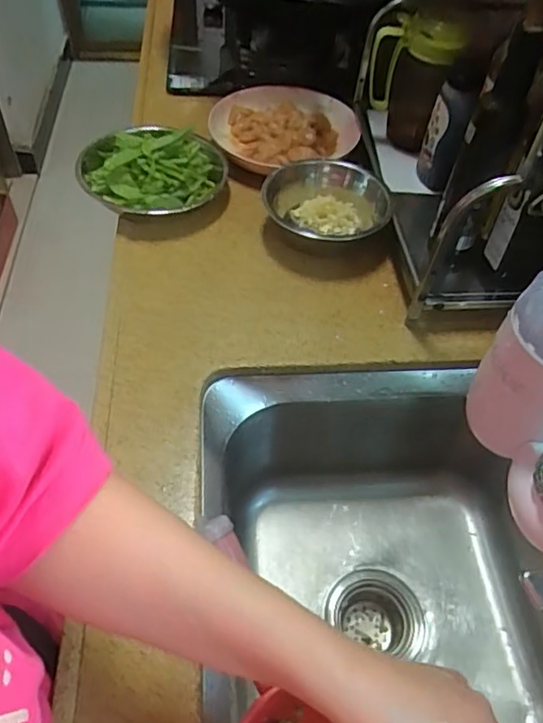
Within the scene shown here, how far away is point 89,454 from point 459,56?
0.63m

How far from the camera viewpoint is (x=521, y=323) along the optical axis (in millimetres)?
268

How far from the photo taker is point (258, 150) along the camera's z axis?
0.79 m

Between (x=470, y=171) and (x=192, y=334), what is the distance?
0.33m

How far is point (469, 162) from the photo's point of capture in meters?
0.57

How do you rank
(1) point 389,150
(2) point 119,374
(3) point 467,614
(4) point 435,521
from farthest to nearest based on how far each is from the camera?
(1) point 389,150
(4) point 435,521
(3) point 467,614
(2) point 119,374

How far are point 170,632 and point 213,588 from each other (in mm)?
32

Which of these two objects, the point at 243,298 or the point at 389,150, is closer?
the point at 243,298

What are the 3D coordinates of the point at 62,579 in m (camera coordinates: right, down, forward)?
(-0.101, 0.106, 0.279)

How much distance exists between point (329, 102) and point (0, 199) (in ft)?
3.97

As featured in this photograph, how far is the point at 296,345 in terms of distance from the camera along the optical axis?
60.2cm

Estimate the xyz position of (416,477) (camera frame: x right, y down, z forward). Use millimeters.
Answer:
(177, 142, 703)

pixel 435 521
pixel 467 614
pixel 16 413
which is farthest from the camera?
pixel 435 521

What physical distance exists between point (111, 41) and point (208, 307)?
7.025 feet

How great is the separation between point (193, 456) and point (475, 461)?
35.7 cm

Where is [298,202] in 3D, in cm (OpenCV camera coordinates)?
(3.5, -20.3, 73.6)

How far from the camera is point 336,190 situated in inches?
28.70

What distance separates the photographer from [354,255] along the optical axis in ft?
2.26

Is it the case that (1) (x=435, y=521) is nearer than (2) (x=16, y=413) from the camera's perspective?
No

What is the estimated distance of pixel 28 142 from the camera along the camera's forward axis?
6.288 ft

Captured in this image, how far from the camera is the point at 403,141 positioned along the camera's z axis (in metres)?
0.80

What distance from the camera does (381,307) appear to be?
635 millimetres

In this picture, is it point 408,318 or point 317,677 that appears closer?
point 317,677
